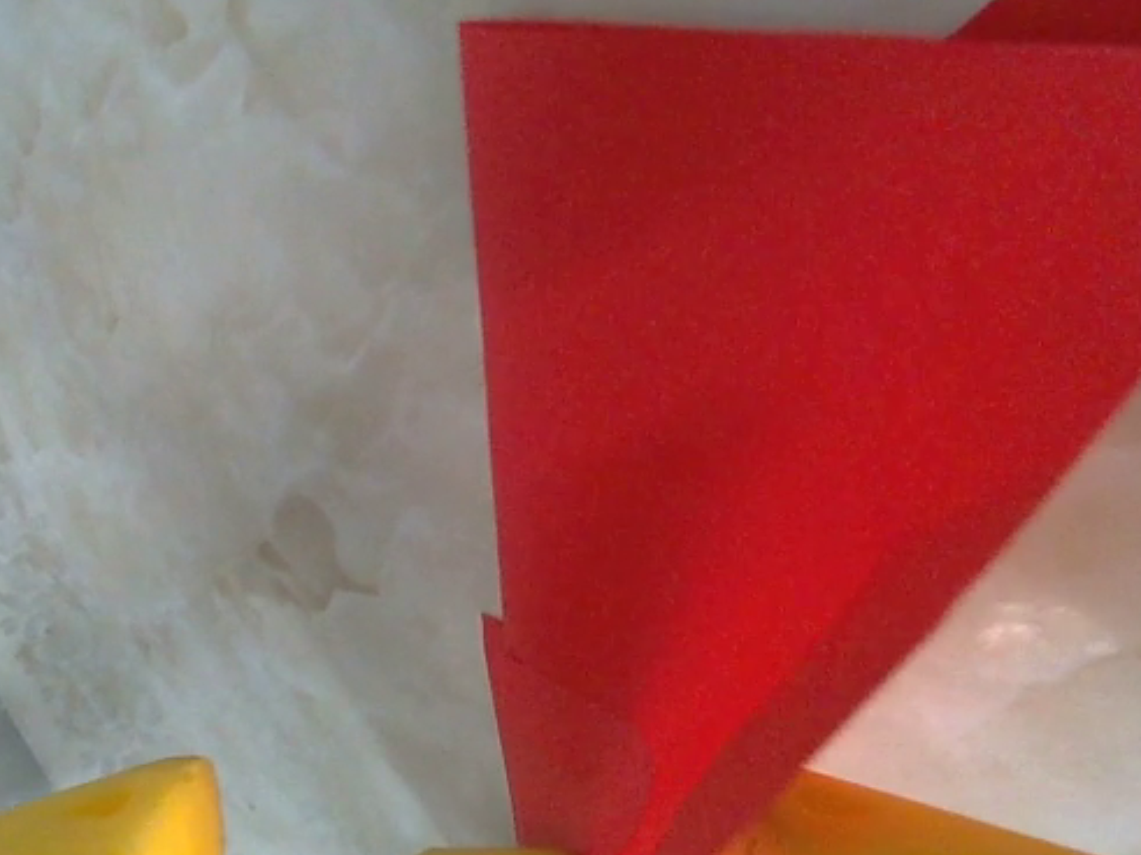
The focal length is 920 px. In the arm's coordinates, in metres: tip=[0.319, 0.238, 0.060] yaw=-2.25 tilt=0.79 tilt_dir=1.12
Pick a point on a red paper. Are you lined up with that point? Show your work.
Red paper: at (823, 291)
Where the gripper would land, going straight down: (709, 580)
Gap right in the picture ≈ 0.006 m
Gap up in the picture ≈ 0.043 m
Picture right, in the arm's axes = (cos(yaw), sin(yaw)) = (cos(-2.25), sin(-2.25)) = (-0.628, -0.778)
Picture up, in the arm's axes = (-sin(yaw), cos(yaw)) = (0.778, -0.628)
Move = gap right * picture right + gap up * picture up = 0.006 * (-0.628, -0.778) + 0.043 * (0.778, -0.628) = (0.030, -0.032) m
Goal = tip + move = (0.319, 0.238) + (0.030, -0.032) = (0.349, 0.206) m
Length of the move = sqrt(0.030^2 + (-0.032)^2) = 0.044 m
Lined up (within 0.02 m)? 0.044 >= 0.02, so no
